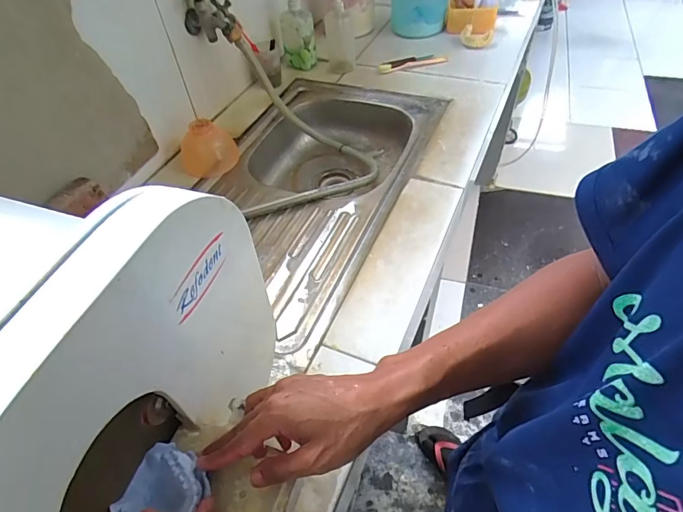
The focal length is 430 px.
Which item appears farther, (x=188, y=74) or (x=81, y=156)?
(x=188, y=74)

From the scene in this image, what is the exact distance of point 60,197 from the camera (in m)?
0.69

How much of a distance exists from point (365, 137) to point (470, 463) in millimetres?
832

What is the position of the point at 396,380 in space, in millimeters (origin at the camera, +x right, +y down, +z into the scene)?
(44, 98, 340)

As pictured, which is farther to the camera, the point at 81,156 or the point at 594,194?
the point at 81,156

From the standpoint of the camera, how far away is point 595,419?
0.804 feet

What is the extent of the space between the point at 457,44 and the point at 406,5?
6.70 inches

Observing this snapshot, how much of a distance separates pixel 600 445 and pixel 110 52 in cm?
106.2

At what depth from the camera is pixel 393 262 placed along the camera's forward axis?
0.72m

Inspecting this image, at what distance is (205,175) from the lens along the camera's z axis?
93.4 cm

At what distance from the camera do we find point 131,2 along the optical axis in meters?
0.82

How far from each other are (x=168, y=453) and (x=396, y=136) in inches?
35.13

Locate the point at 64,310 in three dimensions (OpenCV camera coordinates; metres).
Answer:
(-0.148, 0.029, 0.228)

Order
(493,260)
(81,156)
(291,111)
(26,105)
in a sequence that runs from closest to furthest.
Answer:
(26,105) → (81,156) → (291,111) → (493,260)

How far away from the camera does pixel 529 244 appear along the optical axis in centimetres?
177.5

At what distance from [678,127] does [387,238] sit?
0.47m

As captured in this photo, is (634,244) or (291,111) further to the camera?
(291,111)

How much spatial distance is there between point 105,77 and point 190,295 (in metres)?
0.62

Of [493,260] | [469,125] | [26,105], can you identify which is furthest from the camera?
[493,260]

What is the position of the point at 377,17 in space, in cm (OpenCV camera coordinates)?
(10.5, -70.4, 130.2)

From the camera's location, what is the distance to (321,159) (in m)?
1.13

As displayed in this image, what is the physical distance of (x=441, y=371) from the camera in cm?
34.2

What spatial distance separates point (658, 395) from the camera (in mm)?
209
